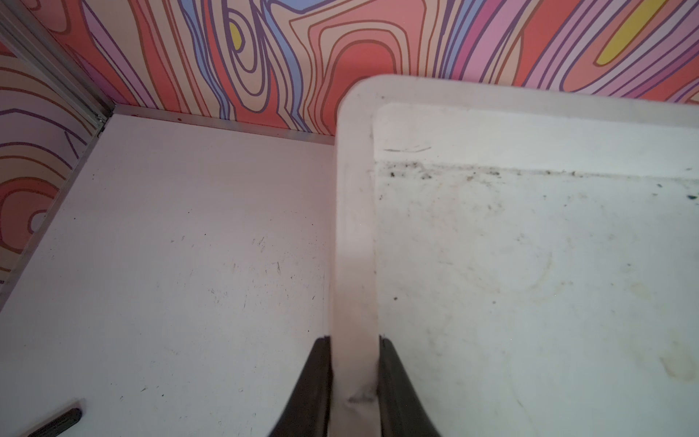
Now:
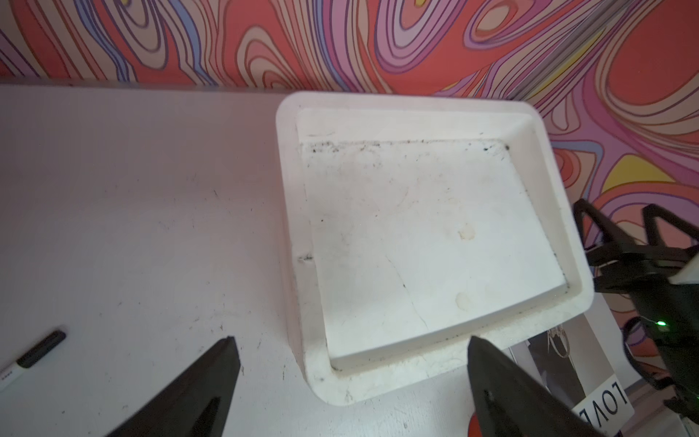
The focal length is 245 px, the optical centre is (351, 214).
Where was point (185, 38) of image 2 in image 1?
[289, 83]
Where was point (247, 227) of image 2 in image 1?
[303, 321]
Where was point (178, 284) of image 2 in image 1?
[209, 381]
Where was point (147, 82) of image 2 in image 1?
[245, 122]
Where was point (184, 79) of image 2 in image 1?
[280, 124]
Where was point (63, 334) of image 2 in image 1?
[80, 414]
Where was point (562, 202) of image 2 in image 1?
out of view
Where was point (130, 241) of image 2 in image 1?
[176, 308]
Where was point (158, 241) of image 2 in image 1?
[203, 315]
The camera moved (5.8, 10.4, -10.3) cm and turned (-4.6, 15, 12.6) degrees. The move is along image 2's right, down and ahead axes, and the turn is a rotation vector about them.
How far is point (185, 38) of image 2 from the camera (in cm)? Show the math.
Same point in image 1: (289, 83)
Lens distortion: small, but non-square pixels can throw off triangulation
Depth by eye: about 42.0 cm
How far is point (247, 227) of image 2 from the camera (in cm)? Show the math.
Same point in image 1: (303, 321)
Lens distortion: small, but non-square pixels can throw off triangulation
Depth by eye: about 40.7 cm
